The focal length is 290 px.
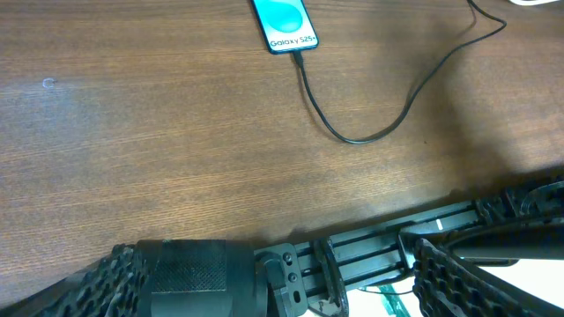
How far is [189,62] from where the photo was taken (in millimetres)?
362

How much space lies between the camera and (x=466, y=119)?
0.440 m

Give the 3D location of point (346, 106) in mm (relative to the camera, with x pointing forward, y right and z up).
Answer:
(396, 89, 73)

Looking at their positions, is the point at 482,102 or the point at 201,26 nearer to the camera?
the point at 201,26

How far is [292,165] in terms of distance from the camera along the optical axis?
0.350m

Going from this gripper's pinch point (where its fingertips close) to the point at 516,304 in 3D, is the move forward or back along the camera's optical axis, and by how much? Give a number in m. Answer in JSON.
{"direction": "back", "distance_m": 0.038}

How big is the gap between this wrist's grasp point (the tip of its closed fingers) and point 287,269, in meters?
0.210

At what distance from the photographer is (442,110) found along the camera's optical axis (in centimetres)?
43.4

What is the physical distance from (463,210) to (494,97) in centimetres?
22.9

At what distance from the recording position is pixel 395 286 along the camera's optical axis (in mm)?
331

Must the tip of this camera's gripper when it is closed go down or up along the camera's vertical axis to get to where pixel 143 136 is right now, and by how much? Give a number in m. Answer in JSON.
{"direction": "up", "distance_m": 0.060}

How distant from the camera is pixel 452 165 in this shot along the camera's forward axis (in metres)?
0.407

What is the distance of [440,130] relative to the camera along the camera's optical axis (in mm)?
421

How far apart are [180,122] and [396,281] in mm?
306

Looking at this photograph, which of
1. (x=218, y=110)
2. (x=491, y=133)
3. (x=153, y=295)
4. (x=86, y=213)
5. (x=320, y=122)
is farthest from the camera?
(x=491, y=133)

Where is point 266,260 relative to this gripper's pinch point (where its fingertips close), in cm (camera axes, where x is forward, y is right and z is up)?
(19.1, -1.5, -6.8)

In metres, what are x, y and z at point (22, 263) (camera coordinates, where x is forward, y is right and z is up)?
(0.260, -0.239, -0.096)

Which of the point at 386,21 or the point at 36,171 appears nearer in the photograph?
the point at 36,171

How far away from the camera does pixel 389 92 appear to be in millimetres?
421

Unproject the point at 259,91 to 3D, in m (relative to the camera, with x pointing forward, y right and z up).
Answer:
(0.372, -0.030, 0.088)

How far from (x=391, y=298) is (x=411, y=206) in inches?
4.58

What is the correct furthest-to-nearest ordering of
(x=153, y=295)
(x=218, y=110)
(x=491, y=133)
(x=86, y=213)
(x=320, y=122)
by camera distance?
(x=491, y=133), (x=320, y=122), (x=218, y=110), (x=86, y=213), (x=153, y=295)

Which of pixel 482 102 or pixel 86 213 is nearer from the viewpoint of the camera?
pixel 86 213

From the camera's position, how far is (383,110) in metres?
0.408

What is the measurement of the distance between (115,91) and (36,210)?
14.7cm

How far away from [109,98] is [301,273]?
29.0cm

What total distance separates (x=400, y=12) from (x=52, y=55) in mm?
506
